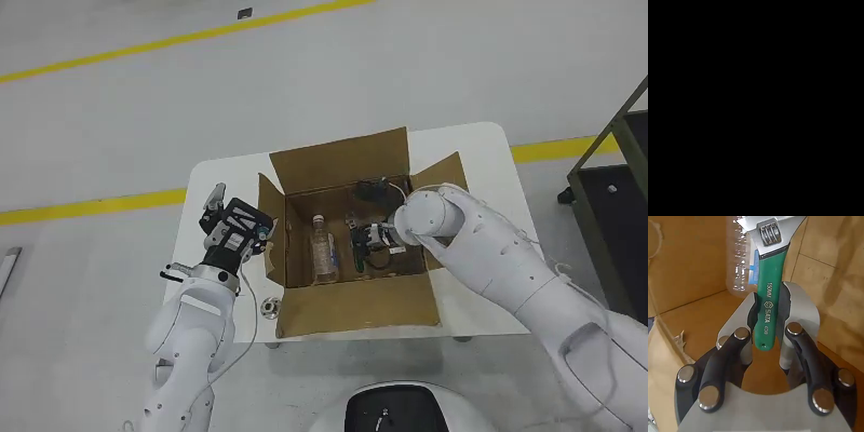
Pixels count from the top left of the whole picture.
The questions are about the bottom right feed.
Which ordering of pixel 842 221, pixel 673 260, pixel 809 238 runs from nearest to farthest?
pixel 842 221 < pixel 809 238 < pixel 673 260

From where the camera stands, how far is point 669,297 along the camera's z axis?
23.1 cm

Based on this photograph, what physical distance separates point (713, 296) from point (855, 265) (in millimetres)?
226

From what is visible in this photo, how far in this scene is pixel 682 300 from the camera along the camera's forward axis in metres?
0.25

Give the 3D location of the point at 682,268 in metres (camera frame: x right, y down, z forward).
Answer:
(-0.108, -0.078, 0.215)

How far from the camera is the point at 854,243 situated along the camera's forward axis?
13.6 centimetres

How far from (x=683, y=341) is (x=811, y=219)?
0.22 m

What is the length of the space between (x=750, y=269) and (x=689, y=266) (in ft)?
0.32

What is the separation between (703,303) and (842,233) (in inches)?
8.92

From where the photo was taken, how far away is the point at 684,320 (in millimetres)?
234

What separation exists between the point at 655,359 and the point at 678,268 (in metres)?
0.13

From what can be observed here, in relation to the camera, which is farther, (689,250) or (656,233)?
(689,250)

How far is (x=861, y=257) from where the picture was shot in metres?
0.14

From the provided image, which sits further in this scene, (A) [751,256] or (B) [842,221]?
(A) [751,256]

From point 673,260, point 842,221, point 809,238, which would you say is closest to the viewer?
point 842,221

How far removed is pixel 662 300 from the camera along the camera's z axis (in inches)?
8.99

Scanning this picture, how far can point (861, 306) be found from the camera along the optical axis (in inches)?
6.36

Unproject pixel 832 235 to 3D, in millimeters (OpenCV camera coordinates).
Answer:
(84, -97, 148)

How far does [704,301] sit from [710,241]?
10.0 cm

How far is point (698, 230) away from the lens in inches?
7.62

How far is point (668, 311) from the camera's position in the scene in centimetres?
24.2

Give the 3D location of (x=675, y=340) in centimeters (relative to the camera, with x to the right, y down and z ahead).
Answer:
(-10.6, 2.1, 21.2)

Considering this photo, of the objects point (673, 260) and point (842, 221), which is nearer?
point (842, 221)
